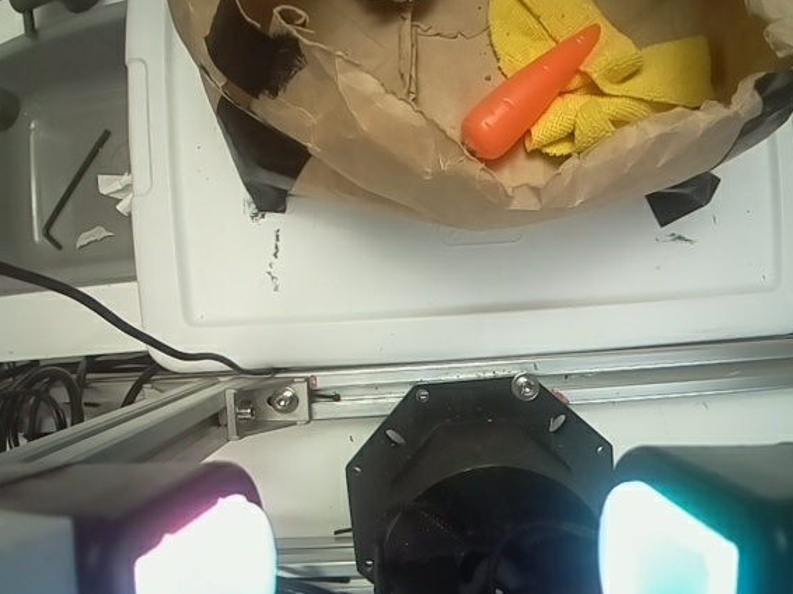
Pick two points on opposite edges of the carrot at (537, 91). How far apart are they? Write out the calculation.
Physical span: about 2.5 cm
Edges: (517, 71), (549, 104)
Span in pixels = sqrt((549 - 517)^2 + (104 - 71)^2) = 46 px
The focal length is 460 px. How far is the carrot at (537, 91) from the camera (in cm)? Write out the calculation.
Distance = focal length * physical span / span in pixels = 460 * 2.5 / 46 = 25.0 cm
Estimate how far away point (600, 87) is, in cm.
24.5
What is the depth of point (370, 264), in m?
0.276
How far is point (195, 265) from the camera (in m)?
0.282
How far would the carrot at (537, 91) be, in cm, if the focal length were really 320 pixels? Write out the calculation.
Distance = focal length * physical span / span in pixels = 320 * 2.5 / 46 = 17.4 cm
